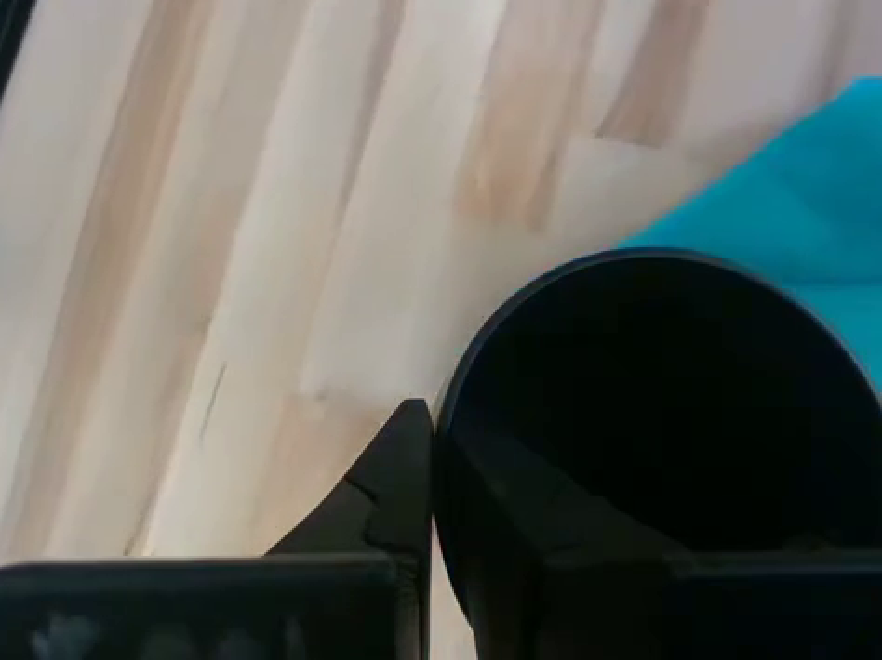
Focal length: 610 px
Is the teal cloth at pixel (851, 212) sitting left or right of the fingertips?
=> right
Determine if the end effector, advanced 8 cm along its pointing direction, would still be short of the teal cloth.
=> yes
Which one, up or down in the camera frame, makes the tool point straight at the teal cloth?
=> up
